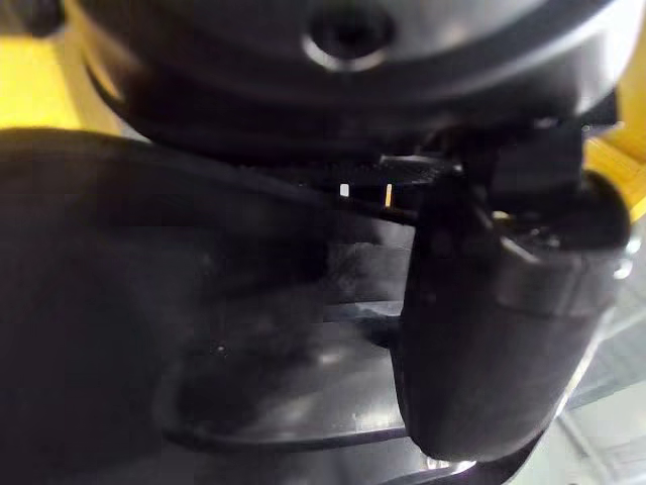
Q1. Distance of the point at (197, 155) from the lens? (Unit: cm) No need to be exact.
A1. 6 centimeters

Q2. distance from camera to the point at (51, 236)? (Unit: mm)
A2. 62 millimeters

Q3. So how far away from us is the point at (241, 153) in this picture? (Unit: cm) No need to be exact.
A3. 6 centimeters

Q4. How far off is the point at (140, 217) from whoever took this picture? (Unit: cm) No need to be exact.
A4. 7 centimeters

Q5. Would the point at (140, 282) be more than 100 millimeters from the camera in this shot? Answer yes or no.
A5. no

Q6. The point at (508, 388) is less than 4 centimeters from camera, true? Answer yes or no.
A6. no

